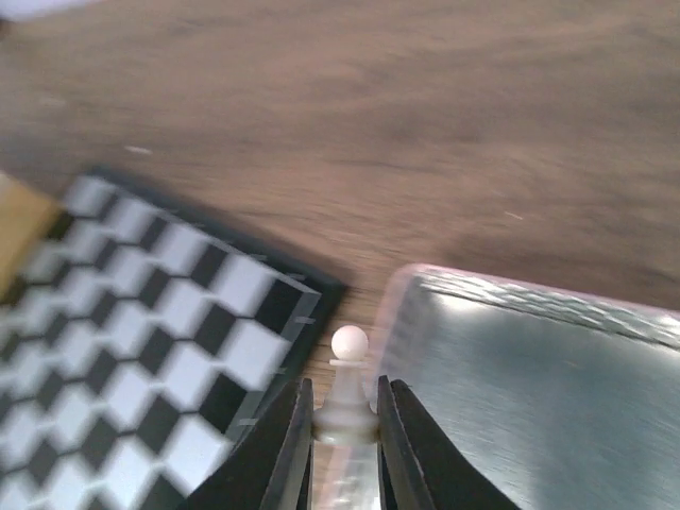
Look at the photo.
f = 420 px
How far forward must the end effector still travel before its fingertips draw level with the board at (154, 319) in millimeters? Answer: ~158 millimetres.
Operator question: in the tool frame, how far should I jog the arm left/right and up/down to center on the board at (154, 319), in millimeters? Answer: 126 millimetres to the left; 84 millimetres down.
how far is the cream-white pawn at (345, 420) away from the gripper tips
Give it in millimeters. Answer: ~8 millimetres.
